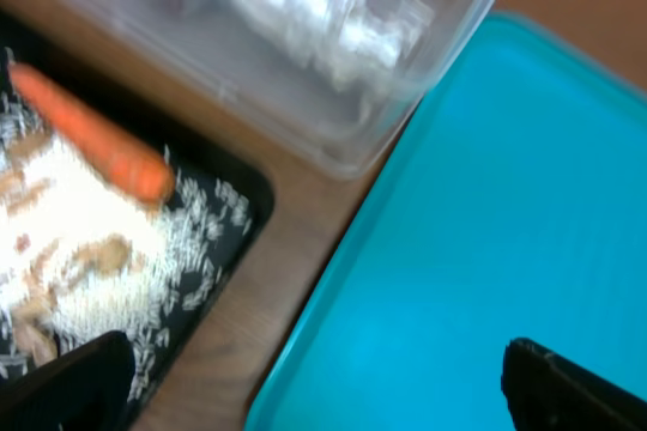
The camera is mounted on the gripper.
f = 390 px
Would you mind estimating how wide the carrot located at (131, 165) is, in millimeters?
25 mm.
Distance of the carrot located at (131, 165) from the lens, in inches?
8.7 in.
